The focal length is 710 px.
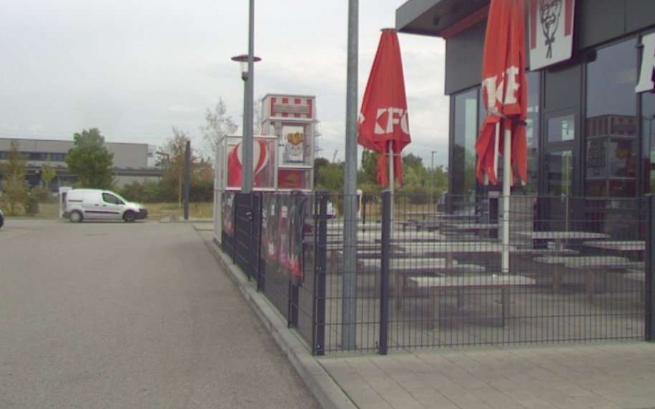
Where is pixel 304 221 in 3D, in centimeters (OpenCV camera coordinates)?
(-19, 13, 613)

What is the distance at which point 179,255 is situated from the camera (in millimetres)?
16240

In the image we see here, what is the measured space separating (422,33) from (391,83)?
29.7 feet

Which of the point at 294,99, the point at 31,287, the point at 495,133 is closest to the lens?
the point at 495,133

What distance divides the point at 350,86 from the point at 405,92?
7379 millimetres

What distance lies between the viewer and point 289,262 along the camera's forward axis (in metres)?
6.63

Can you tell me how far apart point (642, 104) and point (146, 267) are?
9.56 m

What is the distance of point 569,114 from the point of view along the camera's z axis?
46.7 ft

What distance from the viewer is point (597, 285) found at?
10.2 m

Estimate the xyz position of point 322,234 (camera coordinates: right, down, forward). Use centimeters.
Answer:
(-3, 22, 565)

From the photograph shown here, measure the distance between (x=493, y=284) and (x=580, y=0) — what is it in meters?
6.47

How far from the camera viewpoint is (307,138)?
62.1 ft

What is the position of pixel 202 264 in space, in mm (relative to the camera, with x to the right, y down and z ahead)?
(-2402, 1125, 13925)

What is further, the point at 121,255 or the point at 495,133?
the point at 121,255

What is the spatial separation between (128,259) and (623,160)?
551 inches

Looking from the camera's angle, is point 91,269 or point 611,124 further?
point 611,124

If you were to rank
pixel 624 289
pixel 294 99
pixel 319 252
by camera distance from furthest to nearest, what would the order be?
pixel 294 99
pixel 624 289
pixel 319 252

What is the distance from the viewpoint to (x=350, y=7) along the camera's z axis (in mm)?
5913

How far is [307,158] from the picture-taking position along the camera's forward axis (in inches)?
744

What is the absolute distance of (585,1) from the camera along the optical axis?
13.5 metres

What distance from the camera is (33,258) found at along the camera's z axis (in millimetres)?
16197

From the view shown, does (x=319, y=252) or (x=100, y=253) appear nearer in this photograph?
(x=319, y=252)

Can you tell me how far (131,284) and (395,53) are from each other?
5945mm
